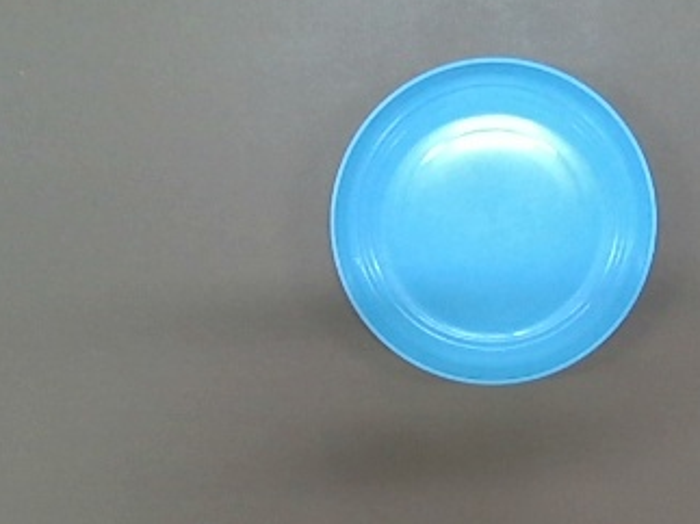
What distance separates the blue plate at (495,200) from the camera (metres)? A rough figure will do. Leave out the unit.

0.52

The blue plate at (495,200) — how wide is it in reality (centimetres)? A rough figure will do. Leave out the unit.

20

